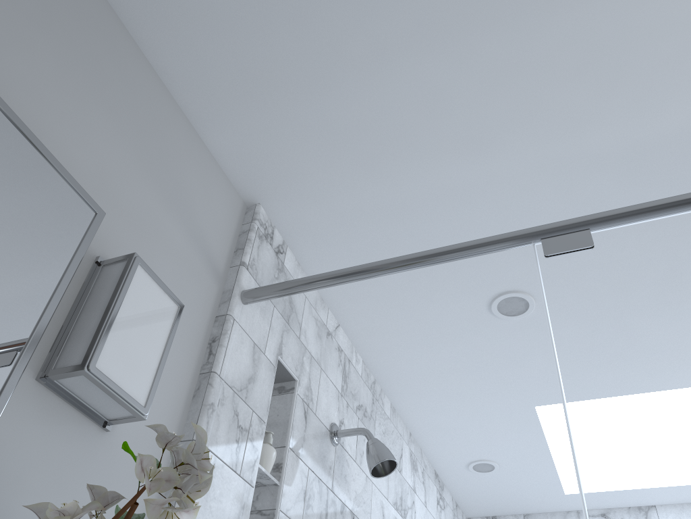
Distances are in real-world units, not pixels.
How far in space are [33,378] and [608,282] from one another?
5.11 meters

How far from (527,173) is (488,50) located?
1.22 ft

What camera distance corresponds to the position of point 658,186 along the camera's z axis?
1.56 metres

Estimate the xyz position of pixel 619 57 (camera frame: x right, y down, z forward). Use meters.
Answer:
(0.60, -0.44, 1.32)

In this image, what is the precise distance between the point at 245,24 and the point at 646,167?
1.05m

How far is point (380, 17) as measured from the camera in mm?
1292

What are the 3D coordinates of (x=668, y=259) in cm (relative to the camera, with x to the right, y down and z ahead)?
(271, 0, 502)

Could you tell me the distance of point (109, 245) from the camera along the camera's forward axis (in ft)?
3.80

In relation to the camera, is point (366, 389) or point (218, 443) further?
point (366, 389)

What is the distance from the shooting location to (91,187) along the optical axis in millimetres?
1145

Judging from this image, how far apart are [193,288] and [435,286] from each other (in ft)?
15.2

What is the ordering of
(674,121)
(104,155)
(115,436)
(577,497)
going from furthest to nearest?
(577,497) > (674,121) > (104,155) > (115,436)

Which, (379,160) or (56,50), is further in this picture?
(379,160)

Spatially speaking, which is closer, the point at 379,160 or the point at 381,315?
the point at 379,160

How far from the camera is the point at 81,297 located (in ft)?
3.47

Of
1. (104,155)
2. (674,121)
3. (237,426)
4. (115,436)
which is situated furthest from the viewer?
(237,426)

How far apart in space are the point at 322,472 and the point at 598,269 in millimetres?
2968

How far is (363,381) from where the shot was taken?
229 inches

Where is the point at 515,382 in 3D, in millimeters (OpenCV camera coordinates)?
(1558, 1126, 5473)

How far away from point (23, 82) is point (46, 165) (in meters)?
0.16

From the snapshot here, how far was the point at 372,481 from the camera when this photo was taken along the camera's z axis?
204 inches

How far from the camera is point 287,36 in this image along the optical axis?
134cm

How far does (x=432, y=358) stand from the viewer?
5764 millimetres
